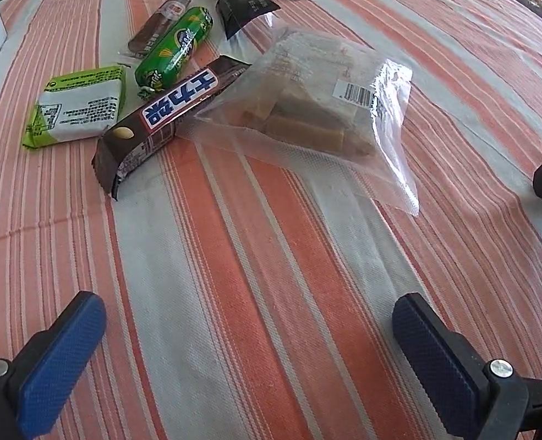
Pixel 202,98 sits 150 millimetres from the camera.
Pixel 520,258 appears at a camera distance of 132 millimetres.
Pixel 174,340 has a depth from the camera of 108 millimetres.
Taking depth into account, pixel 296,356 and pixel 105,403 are 67 millimetres apart.
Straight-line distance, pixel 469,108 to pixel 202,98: 172 millimetres.
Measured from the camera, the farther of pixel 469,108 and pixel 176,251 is pixel 469,108.
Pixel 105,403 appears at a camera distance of 93 millimetres.
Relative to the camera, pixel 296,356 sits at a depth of 108 millimetres.
